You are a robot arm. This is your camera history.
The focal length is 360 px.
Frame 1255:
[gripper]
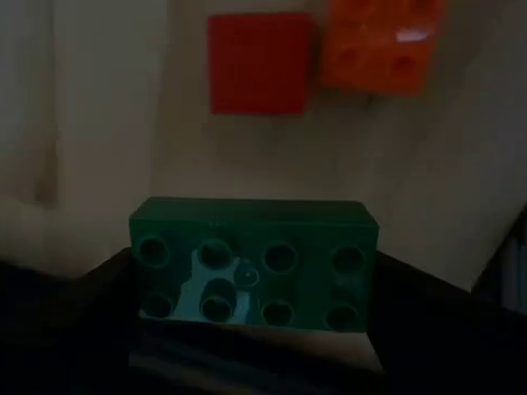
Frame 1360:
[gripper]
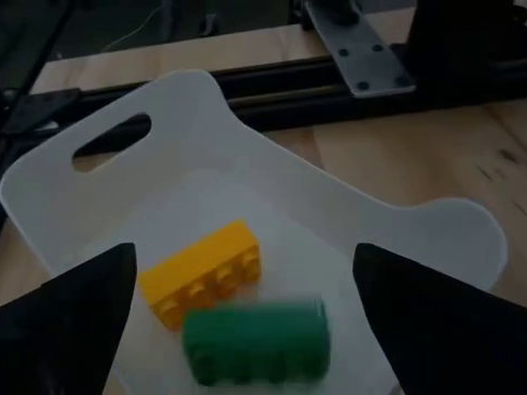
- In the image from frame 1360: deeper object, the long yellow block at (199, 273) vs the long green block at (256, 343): the long yellow block
